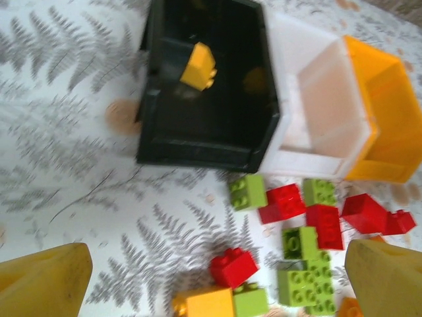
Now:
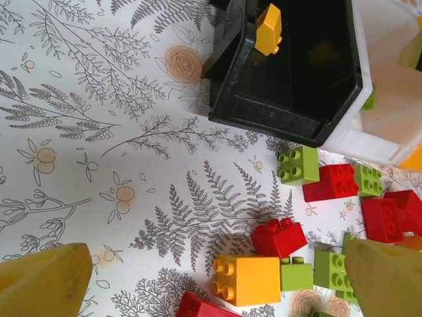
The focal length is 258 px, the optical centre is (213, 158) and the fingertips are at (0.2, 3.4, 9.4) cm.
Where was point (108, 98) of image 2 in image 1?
[52, 165]
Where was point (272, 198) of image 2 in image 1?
[226, 228]
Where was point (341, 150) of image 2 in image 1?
[280, 173]
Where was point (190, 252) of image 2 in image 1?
[147, 297]
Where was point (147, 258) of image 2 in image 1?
[104, 311]
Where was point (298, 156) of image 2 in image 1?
[243, 184]
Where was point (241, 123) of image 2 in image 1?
[173, 164]
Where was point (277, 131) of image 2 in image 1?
[210, 164]
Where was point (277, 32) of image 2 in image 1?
[207, 67]
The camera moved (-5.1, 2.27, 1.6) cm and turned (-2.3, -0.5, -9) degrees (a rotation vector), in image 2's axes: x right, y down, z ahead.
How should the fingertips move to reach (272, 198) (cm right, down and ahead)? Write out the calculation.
In image 1: (226, 228)
Lens distortion: small
Corrected for the turn = (226, 228) rotated by (2.3, 0.5, 9) degrees = (218, 218)
Disparity in x = 218 - 272 = -54 px
Pixels from centre = 218 - 213 = 5 px
Depth = (focal length * move right - pixels from centre * move ahead) / disparity = (258 * (-5.1) - 5 * 1.6) / (-54) = (-1315.8 - 8) / (-54) = -1323.8 / (-54) = 24.5 cm
Right of the camera = (x - centre x) * depth / focal length = (272 - 213) * 24.5 / 258 = 5.6 cm
Down from the camera = (y - centre y) * depth / focal length = (198 - 158) * 24.5 / 258 = 3.8 cm
From the fingertips = (right, down, depth) - fingertips = (5.6, 3.8, 24.5) - (0.2, 3.4, 9.4) = (5.4, 0.4, 15.1) cm
If I closed now, would that point be between the fingertips? no
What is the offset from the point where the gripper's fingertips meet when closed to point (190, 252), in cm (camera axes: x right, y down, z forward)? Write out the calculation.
In image 1: (147, 297)
Lens distortion: small
Corrected for the turn = (147, 297) rotated by (2.3, 0.5, 9) degrees = (131, 272)
Disparity in x = 131 - 190 = -59 px
Pixels from centre = 131 - 213 = -82 px
Depth = (focal length * move right - pixels from centre * move ahead) / disparity = (258 * (-5.1) - (-82) * 1.6) / (-59) = (-1315.8 - (-131.2)) / (-59) = -1184.6 / (-59) = 20.1 cm
Right of the camera = (x - centre x) * depth / focal length = (190 - 213) * 20.1 / 258 = -1.8 cm
Down from the camera = (y - centre y) * depth / focal length = (252 - 158) * 20.1 / 258 = 7.3 cm
From the fingertips = (right, down, depth) - fingertips = (-1.8, 7.3, 20.1) - (0.2, 3.4, 9.4) = (-2.0, 3.9, 10.7) cm
If I closed now, would that point be between the fingertips? no
